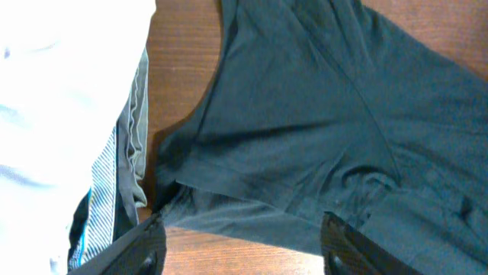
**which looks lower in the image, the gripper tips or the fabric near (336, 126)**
The gripper tips.

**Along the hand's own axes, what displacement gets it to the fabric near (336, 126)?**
9.5 cm right; 3.1 cm down; 16.6 cm forward.

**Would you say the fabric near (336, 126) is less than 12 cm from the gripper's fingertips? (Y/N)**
N.

